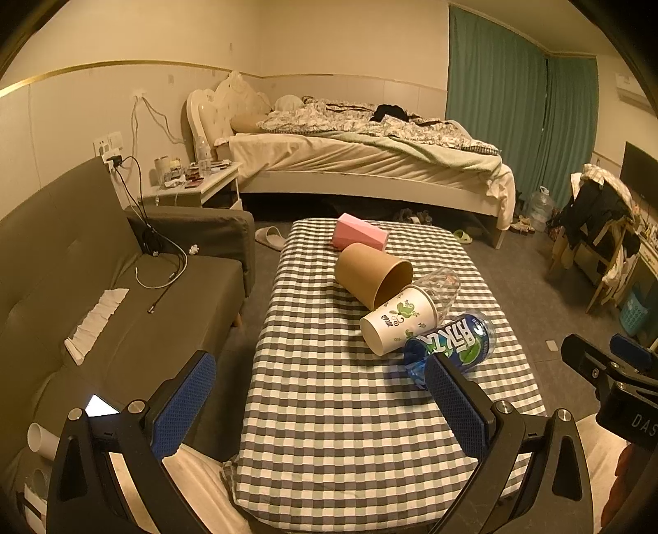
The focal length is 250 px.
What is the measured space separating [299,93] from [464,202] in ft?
6.88

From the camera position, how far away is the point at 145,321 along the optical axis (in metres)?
0.58

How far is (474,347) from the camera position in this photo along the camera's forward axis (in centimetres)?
24.2

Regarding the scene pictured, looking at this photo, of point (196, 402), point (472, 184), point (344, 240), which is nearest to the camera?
point (196, 402)

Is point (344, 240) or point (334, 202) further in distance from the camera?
point (334, 202)

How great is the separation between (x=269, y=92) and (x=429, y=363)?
3049 millimetres

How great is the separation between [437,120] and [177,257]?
2230 millimetres

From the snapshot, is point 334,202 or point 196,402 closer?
point 196,402

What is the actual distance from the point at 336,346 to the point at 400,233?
0.34 m

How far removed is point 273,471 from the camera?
0.19m

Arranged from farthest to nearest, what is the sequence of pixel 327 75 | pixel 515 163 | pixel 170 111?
pixel 515 163, pixel 327 75, pixel 170 111

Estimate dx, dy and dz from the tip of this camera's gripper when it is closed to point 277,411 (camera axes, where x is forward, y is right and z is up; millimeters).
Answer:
(116, -45, -106)

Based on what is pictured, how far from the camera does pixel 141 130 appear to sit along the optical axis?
82.6cm

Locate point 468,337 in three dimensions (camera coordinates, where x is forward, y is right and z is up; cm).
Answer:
(24.7, 16.9, -6.4)

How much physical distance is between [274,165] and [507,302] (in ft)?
5.06

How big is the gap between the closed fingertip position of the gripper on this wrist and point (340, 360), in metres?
0.18

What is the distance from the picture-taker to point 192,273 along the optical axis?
0.75 m

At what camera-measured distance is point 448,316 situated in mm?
359

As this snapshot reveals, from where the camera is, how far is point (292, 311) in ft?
1.19

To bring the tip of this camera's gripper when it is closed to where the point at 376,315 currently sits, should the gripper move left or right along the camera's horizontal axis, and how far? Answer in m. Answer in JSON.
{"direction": "right", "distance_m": 0.067}

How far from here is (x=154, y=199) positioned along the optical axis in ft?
3.10

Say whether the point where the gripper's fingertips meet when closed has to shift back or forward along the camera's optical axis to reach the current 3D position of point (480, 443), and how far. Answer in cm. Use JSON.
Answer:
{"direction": "back", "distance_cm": 7.5}

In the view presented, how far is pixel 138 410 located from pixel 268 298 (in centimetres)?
107.1

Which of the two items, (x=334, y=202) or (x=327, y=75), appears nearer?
(x=334, y=202)

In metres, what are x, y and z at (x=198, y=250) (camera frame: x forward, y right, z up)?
(0.841, -0.438, 0.112)

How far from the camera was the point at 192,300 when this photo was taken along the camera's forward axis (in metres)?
0.66

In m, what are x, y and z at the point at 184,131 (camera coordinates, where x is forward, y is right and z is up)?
(1.182, -0.822, 0.918)
